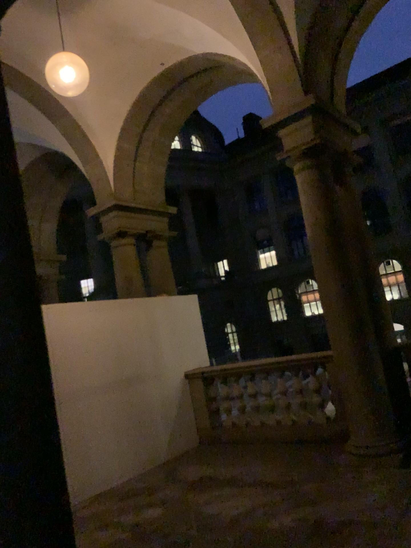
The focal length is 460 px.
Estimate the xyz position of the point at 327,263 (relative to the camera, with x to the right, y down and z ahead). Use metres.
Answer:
(1.21, -0.05, 4.49)

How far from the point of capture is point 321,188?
181 inches

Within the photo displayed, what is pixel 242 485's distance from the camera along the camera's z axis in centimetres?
420

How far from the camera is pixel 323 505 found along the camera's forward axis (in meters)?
3.46

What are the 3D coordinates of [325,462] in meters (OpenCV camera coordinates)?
(1.14, 1.84, 4.33)

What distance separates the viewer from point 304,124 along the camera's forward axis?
15.2 ft

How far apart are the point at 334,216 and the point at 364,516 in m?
2.65

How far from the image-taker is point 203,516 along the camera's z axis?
370 cm

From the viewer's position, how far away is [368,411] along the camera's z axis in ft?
14.0

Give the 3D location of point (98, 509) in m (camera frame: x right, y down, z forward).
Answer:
(-0.99, 2.25, 4.27)

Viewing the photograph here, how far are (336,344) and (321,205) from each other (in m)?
1.38

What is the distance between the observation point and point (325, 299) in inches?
177

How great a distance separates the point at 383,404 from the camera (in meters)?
4.23

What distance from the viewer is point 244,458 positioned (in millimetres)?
4988
